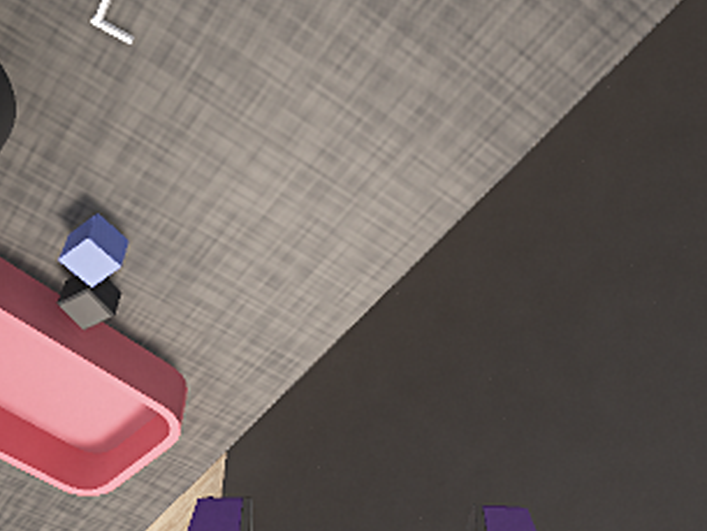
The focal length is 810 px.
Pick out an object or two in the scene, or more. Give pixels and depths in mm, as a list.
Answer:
- cube (93, 249): 400 mm
- tray (17, 374): 478 mm

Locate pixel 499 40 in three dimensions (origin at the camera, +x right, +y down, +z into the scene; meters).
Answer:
(0.064, -0.098, 0.366)

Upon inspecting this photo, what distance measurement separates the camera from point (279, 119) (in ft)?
1.263

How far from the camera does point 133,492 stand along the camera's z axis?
21.90 inches

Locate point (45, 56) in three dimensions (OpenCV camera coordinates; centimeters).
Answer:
(-13.8, -9.3, 36.3)

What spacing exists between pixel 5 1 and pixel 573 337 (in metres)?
0.611

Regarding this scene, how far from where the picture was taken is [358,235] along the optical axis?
16.79 inches

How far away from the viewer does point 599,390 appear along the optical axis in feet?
2.415

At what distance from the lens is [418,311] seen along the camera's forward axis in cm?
108.0

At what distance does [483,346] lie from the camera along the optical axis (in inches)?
36.14

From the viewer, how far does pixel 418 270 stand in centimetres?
113.9

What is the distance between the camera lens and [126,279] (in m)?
0.440
